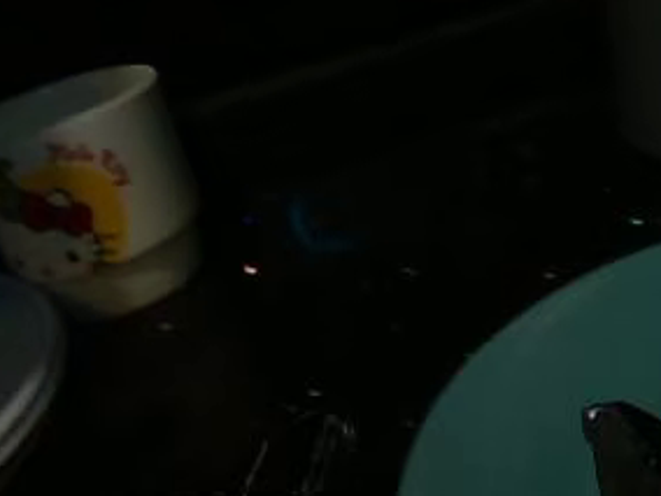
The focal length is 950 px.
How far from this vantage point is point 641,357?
0.255 m

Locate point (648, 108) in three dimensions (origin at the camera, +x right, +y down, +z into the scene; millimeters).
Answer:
(126, -55, 368)

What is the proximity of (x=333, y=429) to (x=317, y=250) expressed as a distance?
0.294m

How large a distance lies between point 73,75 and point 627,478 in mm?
389

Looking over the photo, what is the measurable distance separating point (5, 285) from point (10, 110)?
0.070 metres

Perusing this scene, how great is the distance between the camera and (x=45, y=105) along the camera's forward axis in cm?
39.4

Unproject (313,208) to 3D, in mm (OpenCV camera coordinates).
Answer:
(-7, -18, 429)

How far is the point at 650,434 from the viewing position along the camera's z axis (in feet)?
0.306

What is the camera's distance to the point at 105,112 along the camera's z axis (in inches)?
13.96

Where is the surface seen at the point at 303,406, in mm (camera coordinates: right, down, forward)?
(-8, 50, 296)

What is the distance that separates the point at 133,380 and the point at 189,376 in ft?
0.072

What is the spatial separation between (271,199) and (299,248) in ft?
0.197

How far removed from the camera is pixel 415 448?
0.750 ft

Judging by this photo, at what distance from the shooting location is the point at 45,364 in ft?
1.077

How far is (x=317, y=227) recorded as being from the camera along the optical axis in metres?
0.411

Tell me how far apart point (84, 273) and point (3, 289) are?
0.038 metres

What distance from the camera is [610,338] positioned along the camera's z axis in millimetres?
260

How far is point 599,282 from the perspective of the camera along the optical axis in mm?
273
